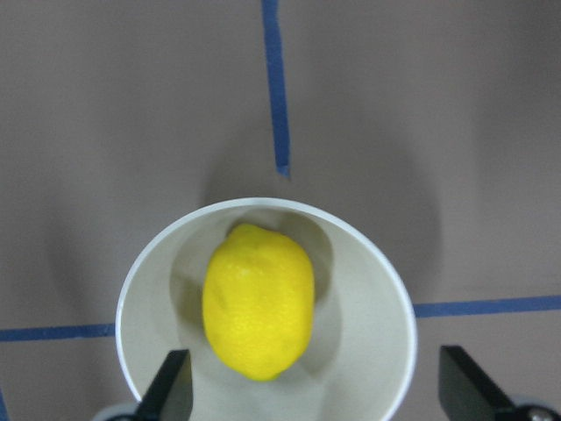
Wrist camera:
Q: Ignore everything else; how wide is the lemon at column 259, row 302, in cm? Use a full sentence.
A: From the image, the width of the lemon at column 259, row 302 is estimated at 6.1 cm.
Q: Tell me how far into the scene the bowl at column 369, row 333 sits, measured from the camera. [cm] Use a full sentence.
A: The camera is separated from the bowl at column 369, row 333 by 23.7 cm.
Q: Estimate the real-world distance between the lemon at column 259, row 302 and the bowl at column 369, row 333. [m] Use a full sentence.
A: The Euclidean distance from the lemon at column 259, row 302 to the bowl at column 369, row 333 measures 0.073 m.
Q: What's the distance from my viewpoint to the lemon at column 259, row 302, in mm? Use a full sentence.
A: Seen from the camera, the lemon at column 259, row 302 lies at a depth of 208 mm.
